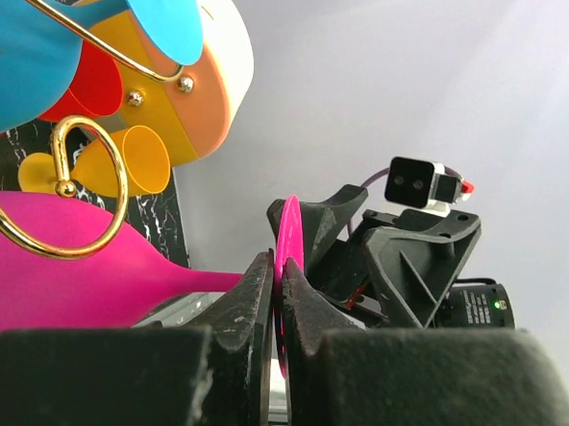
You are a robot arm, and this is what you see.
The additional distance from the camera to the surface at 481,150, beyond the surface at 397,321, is 41cm.
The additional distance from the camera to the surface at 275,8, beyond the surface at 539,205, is 13cm.
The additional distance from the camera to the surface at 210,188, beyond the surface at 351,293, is 55cm.
